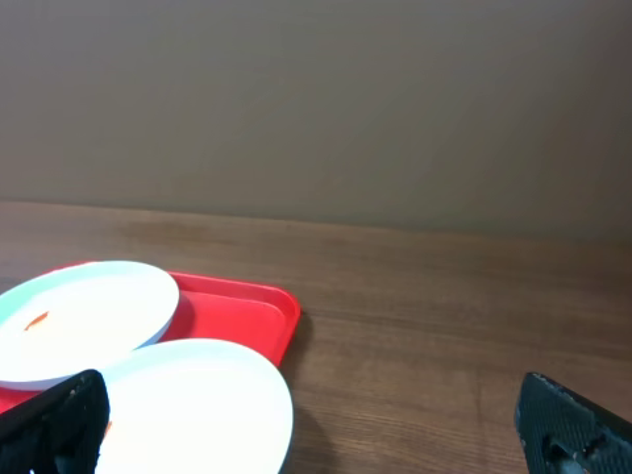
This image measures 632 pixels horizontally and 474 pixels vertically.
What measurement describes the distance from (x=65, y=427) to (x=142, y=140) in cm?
63.0

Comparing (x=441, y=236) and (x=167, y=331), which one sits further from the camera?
(x=441, y=236)

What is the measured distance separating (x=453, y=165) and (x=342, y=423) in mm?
403

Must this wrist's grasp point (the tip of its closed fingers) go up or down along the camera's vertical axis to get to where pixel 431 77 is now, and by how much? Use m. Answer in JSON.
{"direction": "up", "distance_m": 0.240}

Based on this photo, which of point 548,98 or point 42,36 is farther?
point 42,36

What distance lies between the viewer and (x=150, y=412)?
1.019ft

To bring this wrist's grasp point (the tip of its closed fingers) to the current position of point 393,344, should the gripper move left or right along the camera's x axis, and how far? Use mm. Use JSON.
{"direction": "right", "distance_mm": 72}

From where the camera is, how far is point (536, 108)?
1.789 ft

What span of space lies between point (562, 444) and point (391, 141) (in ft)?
1.777

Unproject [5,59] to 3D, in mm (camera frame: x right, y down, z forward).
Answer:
(-458, -262, 620)

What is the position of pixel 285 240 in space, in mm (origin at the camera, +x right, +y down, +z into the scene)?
(-43, 5, 590)

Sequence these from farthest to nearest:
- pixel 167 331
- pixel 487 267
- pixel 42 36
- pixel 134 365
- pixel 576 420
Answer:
pixel 42 36
pixel 487 267
pixel 167 331
pixel 134 365
pixel 576 420

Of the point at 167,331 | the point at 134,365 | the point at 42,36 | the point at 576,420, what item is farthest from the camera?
the point at 42,36

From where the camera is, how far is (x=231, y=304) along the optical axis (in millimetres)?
442

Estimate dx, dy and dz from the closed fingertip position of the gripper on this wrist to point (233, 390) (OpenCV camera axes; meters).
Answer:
(-0.061, 0.081, 0.224)

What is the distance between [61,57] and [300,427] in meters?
0.611

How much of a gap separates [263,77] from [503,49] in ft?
1.005

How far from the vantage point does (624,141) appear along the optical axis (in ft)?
1.788

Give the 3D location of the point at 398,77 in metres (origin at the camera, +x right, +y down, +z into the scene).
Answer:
(0.107, -0.208, 0.554)

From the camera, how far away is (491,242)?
593 mm

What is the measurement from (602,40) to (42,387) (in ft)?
2.222

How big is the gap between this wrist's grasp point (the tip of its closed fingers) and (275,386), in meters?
0.218

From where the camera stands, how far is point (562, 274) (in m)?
0.516

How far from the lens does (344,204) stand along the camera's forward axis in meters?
0.640

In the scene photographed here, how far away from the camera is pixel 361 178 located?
2.028ft

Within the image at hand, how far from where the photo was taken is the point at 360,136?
59.3 cm

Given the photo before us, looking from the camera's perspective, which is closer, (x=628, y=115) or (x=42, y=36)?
(x=628, y=115)
